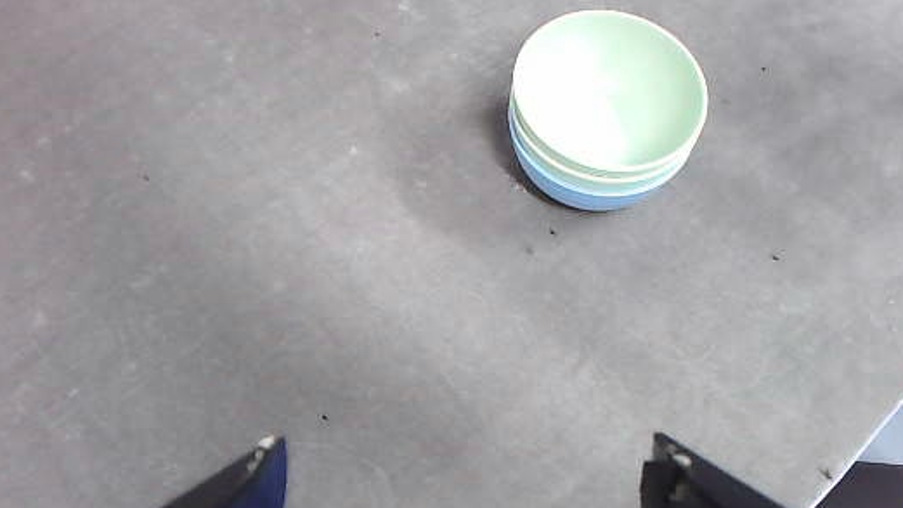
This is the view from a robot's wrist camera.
How far away from the viewer does the stacked bowls at (609, 110) sit (centimetres)? Round it.
64

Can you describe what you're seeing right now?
I see a stack of bowls, pale green on top and blue at the bottom, on a worn grey surface, with the tips of my gripper at the lower edge.

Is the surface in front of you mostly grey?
Yes, mostly grey.

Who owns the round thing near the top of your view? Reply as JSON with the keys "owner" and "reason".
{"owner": null, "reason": "The photo doesn't show who owns it."}

Can I get the width of the stacked bowls at (609, 110) (centimetres)? Round it.
15

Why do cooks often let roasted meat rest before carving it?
Resting helps the meat hold on to more of its juices when it's cut.

